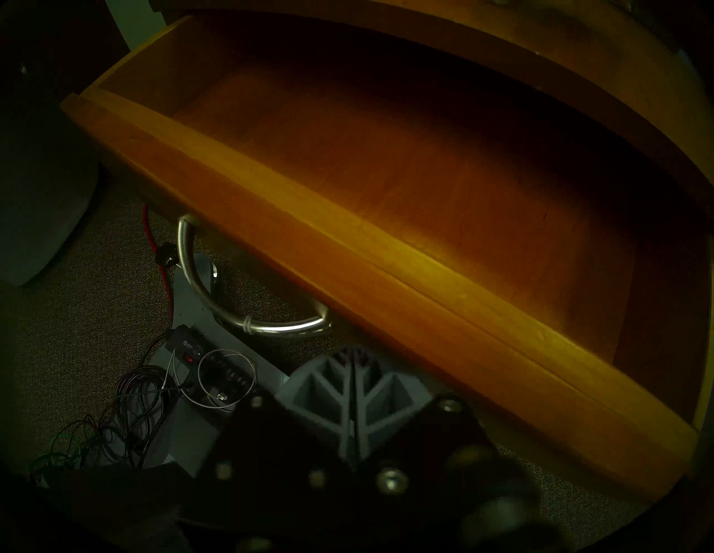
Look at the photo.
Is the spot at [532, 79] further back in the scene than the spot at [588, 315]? No
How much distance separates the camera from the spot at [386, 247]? 9.0 cm
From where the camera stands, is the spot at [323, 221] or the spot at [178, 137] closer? The spot at [323, 221]
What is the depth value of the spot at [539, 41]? 10.1 cm
